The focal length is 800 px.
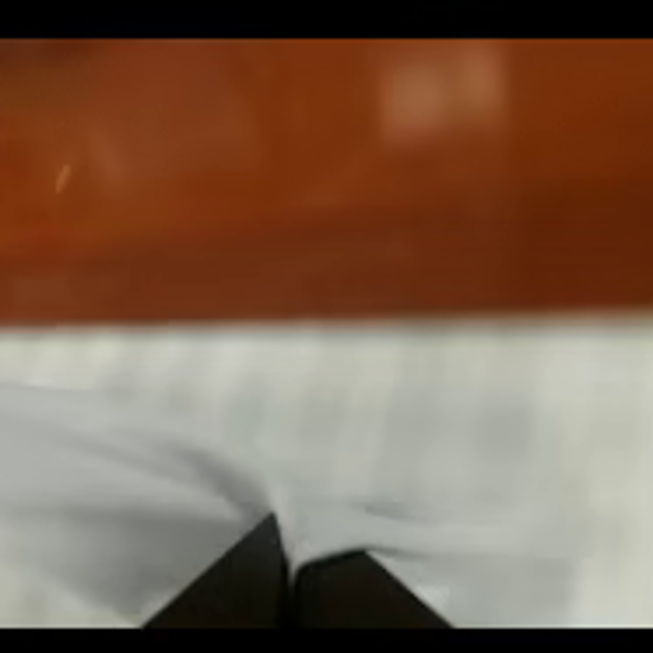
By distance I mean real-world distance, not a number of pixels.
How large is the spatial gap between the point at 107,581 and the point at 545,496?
37.9cm

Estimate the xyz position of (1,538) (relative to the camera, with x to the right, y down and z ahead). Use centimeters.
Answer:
(-31.4, 20.5, 75.3)

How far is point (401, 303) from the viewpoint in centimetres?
69.7

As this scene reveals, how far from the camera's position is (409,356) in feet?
2.196

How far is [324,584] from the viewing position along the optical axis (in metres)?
0.150

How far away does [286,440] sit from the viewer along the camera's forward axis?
0.679 metres

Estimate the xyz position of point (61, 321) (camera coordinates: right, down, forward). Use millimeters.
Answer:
(-286, -6, 857)

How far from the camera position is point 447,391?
2.102ft

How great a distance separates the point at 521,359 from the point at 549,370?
0.076 feet

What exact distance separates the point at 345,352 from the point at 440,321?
0.085 m

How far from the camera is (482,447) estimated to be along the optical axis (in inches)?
23.99

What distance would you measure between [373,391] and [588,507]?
0.191 meters

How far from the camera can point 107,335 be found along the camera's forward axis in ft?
2.716

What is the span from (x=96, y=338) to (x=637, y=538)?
1.800 feet

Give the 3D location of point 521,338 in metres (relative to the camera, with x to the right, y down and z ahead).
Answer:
(0.151, 0.010, 0.636)

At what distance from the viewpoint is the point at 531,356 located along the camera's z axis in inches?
24.66

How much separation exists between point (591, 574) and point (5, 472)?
0.562 m

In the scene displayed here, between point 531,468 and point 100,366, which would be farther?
point 100,366

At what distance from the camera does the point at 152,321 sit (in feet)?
2.640
